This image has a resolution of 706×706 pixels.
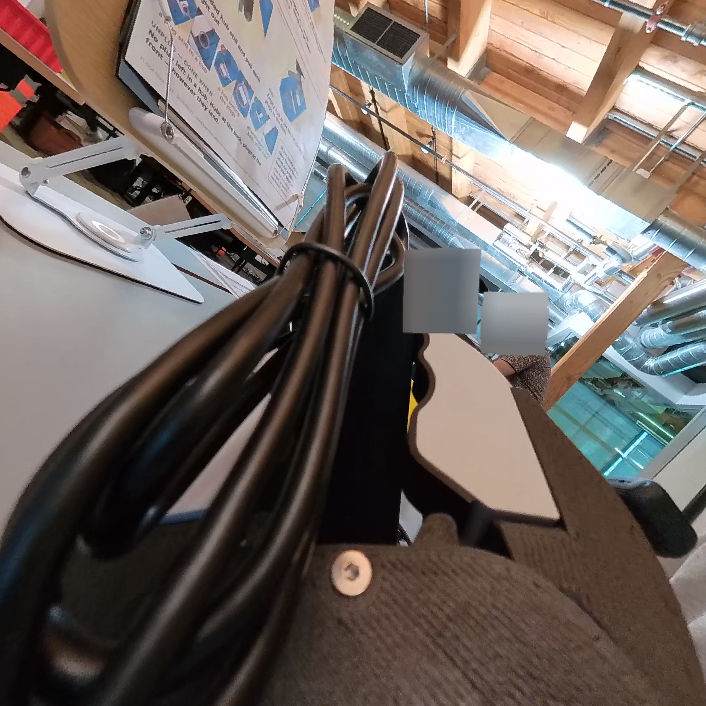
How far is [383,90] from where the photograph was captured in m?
3.08

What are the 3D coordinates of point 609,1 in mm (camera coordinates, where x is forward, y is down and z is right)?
(1632, -1789, 1297)

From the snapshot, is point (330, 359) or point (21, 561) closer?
point (21, 561)

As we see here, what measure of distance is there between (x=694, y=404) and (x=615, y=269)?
180.0cm

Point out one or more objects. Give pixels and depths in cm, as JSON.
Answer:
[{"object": "printed sheet", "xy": [233, 49], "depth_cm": 30.9}, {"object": "white table", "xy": [19, 376], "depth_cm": 16.8}, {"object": "black hub", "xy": [368, 398], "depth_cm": 11.3}]

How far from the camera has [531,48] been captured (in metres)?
2.69

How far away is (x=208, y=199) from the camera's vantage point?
1.184 ft

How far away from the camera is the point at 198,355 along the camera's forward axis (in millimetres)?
58

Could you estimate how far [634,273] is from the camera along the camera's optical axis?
343.2cm

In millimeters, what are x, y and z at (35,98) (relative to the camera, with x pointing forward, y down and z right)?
(3233, -2490, -3086)

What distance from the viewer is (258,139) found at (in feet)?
1.23

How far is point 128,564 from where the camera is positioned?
56 mm

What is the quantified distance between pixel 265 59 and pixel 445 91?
3.04 m

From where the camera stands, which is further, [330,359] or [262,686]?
[330,359]

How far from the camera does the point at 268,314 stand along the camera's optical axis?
6.6cm

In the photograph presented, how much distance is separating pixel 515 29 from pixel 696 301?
253.5 centimetres

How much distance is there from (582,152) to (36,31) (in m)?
3.05
